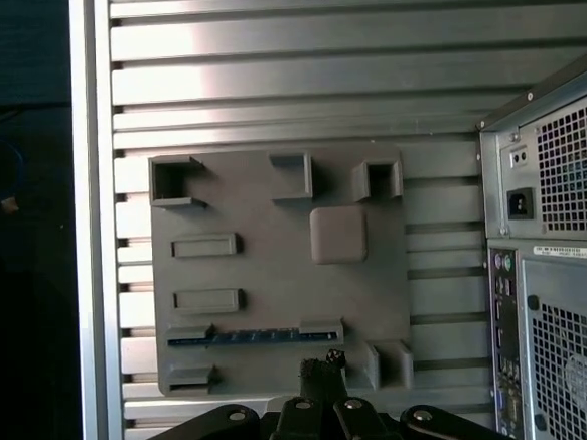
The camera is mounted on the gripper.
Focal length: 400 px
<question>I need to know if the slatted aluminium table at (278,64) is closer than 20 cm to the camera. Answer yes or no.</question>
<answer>no</answer>
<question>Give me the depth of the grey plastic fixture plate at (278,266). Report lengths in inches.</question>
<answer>13.5 in</answer>
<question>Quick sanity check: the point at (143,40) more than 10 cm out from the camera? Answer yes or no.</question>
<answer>yes</answer>
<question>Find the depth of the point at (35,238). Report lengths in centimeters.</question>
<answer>118.2 cm</answer>
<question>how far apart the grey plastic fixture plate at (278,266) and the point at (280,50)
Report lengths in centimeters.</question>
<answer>19.1 cm</answer>
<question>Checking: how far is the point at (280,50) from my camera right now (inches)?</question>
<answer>14.0 in</answer>
